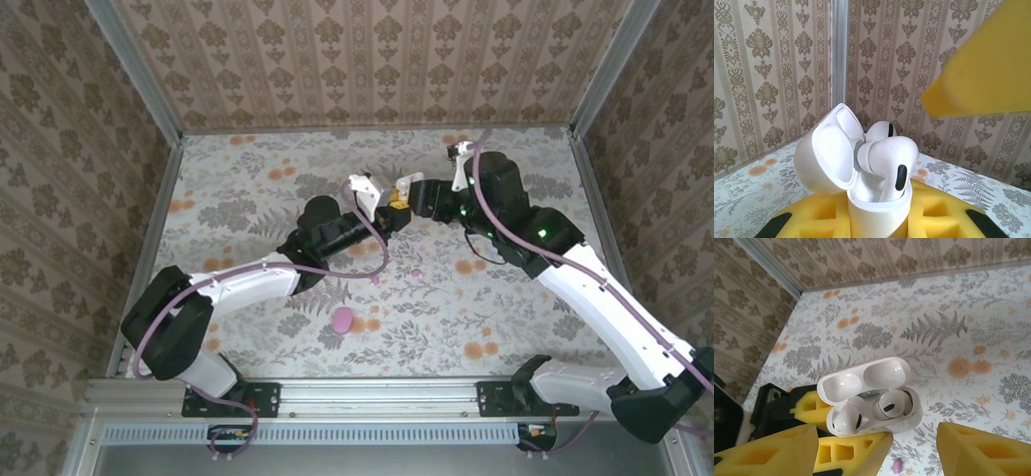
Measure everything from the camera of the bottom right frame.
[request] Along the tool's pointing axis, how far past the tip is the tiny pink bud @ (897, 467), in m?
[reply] 0.177 m ahead.
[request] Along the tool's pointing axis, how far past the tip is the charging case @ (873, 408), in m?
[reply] 0.028 m ahead.
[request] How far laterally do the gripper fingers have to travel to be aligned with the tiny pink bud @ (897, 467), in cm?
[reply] 4.2 cm right, approximately.
